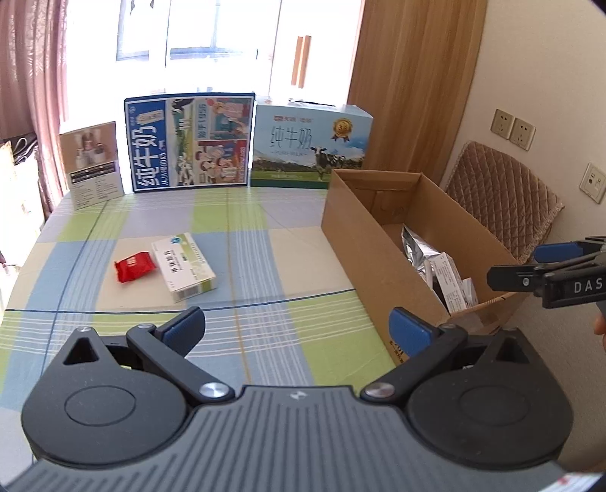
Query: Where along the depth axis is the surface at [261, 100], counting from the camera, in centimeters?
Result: Depth: 56.9 cm.
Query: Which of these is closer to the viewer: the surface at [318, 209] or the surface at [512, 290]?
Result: That's the surface at [512, 290].
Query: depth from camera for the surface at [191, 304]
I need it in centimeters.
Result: It's about 37.4 cm away.
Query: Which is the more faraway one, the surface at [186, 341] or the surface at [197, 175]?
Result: The surface at [197, 175], I'd say.
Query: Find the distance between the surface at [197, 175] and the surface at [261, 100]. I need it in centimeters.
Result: It comes to 21.9 cm.
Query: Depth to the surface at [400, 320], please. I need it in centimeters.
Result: About 11.8 cm from the camera.
